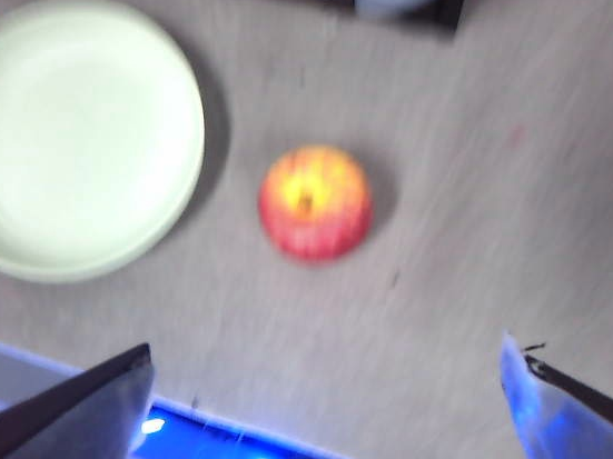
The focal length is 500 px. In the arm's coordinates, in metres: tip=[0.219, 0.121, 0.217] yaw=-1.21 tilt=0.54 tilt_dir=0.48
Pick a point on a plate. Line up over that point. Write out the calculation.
Plate: pixel (87, 123)
Where the gripper would land: (351, 351)
Gap right in the image ≈ -0.194 m
Gap up in the image ≈ 0.164 m
Image right, in the arm's axes = (cos(yaw), sin(yaw)) = (cos(-1.21), sin(-1.21)) = (0.353, -0.936)
Image up, in the arm's axes = (-sin(yaw), cos(yaw)) = (0.936, 0.353)
Move = gap right · image right + gap up · image up = -0.194 · (0.353, -0.936) + 0.164 · (0.936, 0.353) = (0.085, 0.239) m
Goal = tip + move = (0.219, 0.121) + (0.085, 0.239) = (0.304, 0.360) m
Distance to move = √(0.085² + 0.239²) = 0.254 m
Already lined up (within 0.02 m)? 0.254 ≥ 0.02, so no
